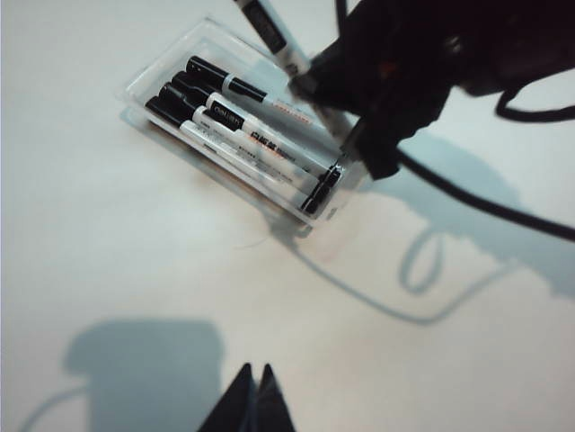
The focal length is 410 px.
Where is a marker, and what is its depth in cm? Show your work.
Pixel: (200, 69)
Opposite edges: (188, 63), (324, 134)
Span in the image = √((324 − 188)² + (134 − 63)²) = 153 px
Real span ≈ 11.1 cm
Distance = focal length × real span / span in the image = 410 × 11.1 / 153 = 29.7 cm
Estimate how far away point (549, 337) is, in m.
0.28
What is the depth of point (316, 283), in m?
0.27
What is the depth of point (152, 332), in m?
0.25
